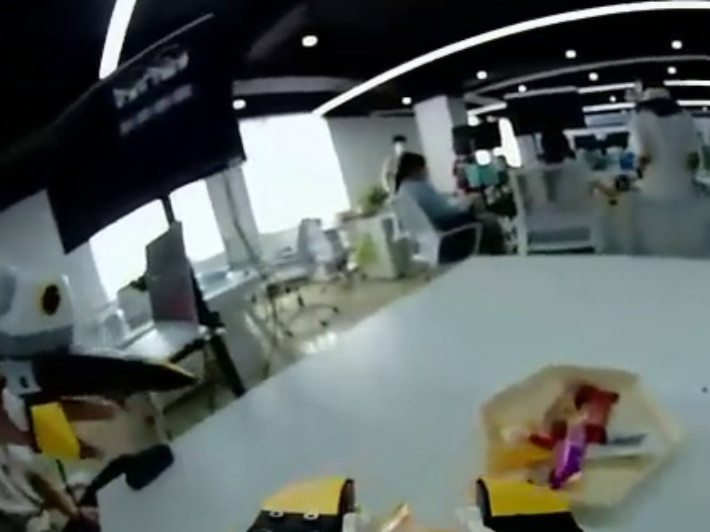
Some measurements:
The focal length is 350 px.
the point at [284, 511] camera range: 7.8 centimeters.
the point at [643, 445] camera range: 25.9 centimeters.
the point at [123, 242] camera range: 378.5 centimeters.
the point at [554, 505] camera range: 6.8 centimeters.
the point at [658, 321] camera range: 49.2 centimeters.
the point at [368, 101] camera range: 560.3 centimeters.
